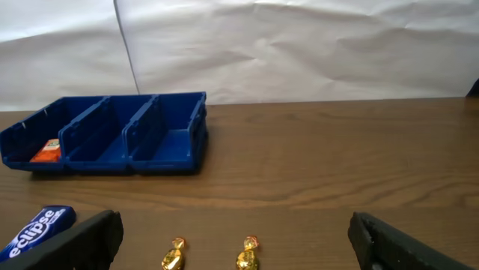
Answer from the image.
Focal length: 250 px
Operator: Describe the move, relative to the hand, that would put the fingertips at the blue pack near <37, 226>. [cm]
Robot: That's 23.5 cm to the left, 15.0 cm down and 12.2 cm forward.
